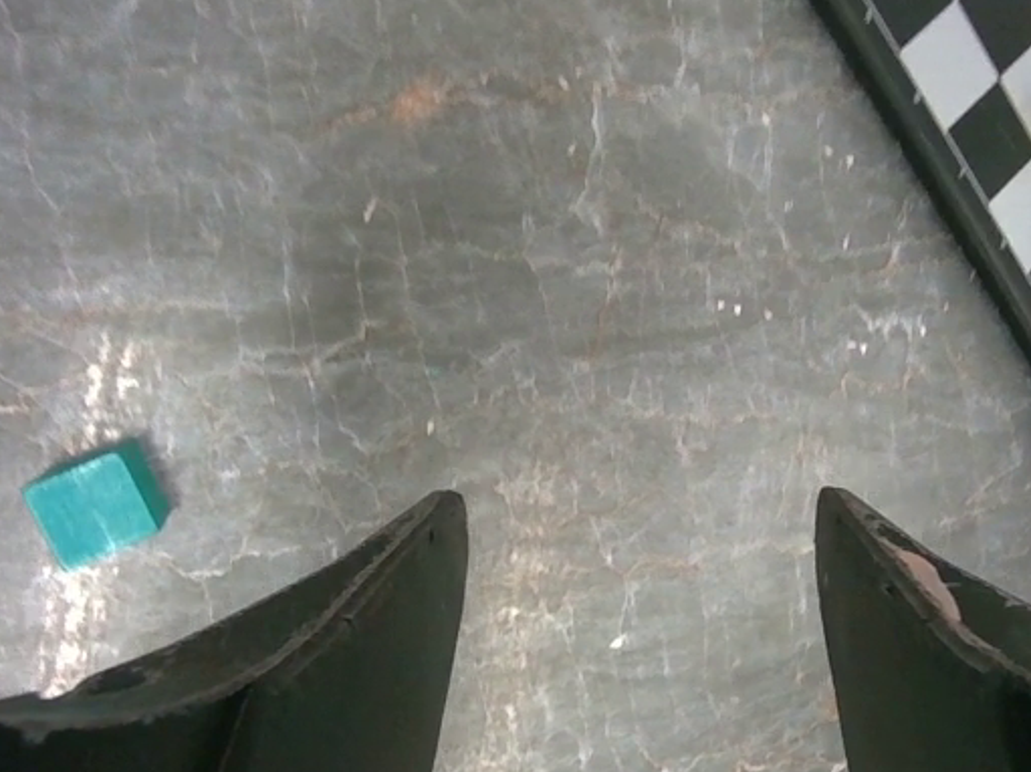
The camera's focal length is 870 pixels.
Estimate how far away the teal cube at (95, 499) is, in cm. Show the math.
Real size ≈ 2.7 cm
Endpoints: (77, 457), (118, 550)
Apparent size = √((118 − 77)² + (550 − 457)²) = 102 px
Depth = focal length × real size ÷ apparent size = 870 × 2.7 ÷ 102 = 23.0 cm
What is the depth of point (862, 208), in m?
0.349
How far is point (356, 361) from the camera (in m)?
0.277
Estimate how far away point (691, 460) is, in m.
0.328
